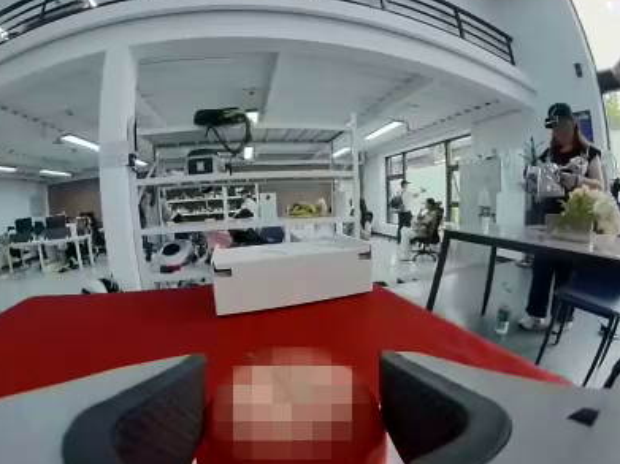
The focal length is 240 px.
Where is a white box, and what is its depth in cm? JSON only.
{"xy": [256, 277], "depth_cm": 33.5}
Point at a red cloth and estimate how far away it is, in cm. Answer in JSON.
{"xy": [368, 322], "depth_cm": 29.6}
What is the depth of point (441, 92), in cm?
310.1
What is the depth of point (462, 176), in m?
3.816
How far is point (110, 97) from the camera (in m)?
1.527
